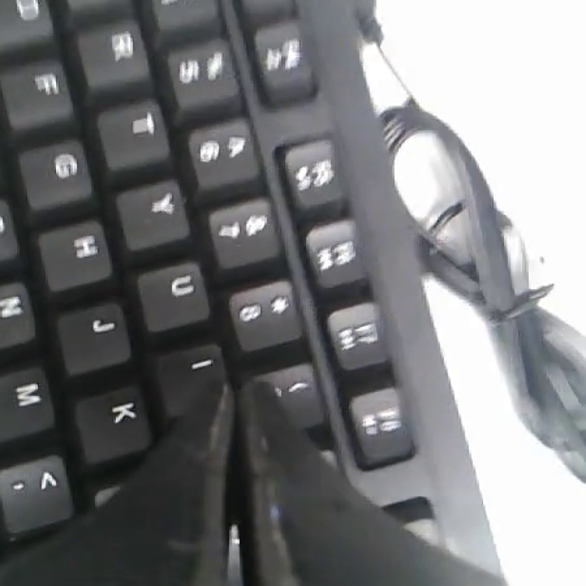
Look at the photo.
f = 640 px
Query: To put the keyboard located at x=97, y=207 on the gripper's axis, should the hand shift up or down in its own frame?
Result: It's up.
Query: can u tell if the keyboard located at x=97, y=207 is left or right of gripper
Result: Easy: left.
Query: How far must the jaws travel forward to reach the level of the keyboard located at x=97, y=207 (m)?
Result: Around 0.042 metres forward.
